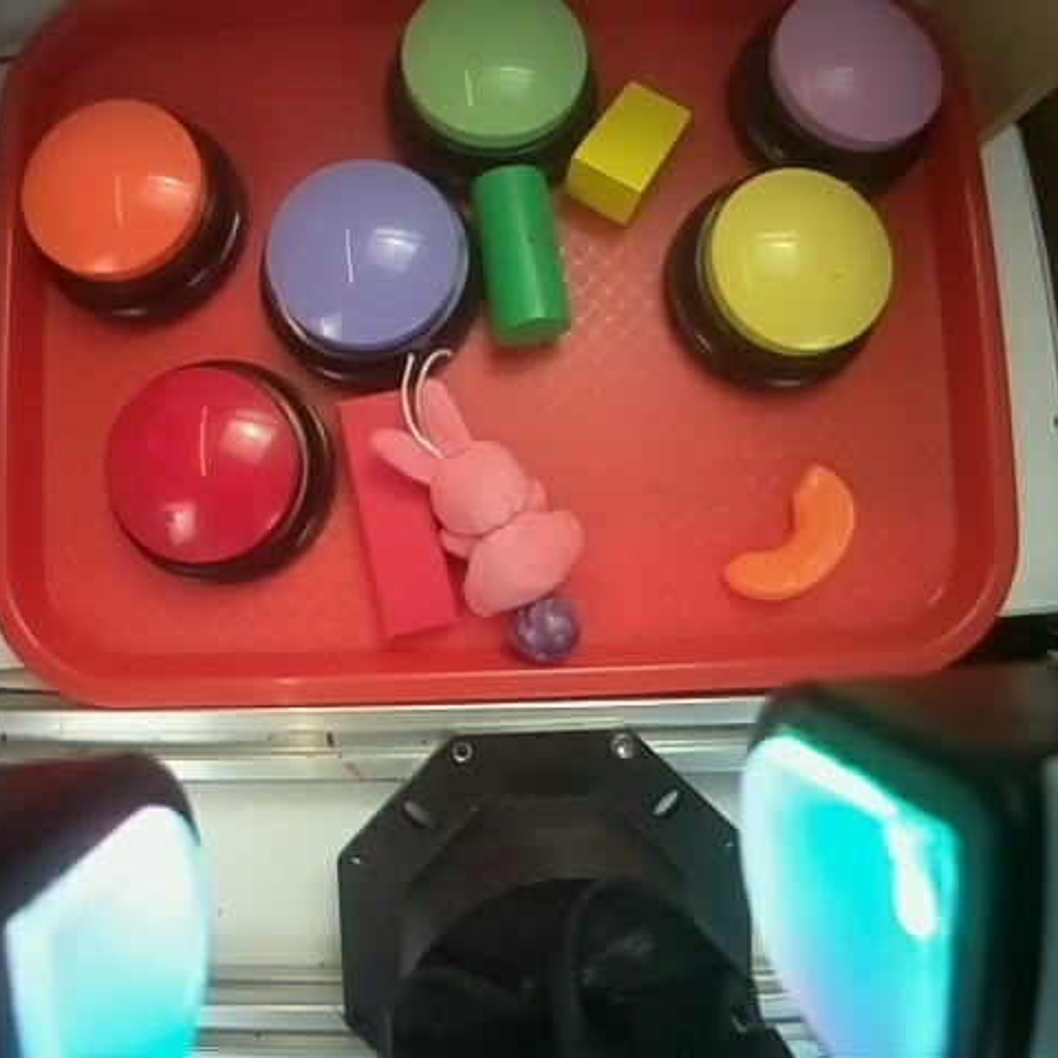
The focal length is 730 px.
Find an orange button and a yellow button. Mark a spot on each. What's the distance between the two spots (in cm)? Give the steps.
Orange button: at (113, 181), depth ≈ 24.9 cm
Yellow button: at (799, 270), depth ≈ 25.9 cm
Difference across the image ≈ 24.8 cm
Depth difference = 25.9 - 24.9 = 1.0 cm
Total distance = sqrt(difference across the image^2 + depth difference^2) = sqrt(24.8^2 + 1.0^2) = 24.8 cm
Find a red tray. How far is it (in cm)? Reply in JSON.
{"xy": [677, 463], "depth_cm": 29.1}
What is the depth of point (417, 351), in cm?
26.2
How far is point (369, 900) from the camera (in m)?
0.255
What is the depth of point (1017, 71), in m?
0.261
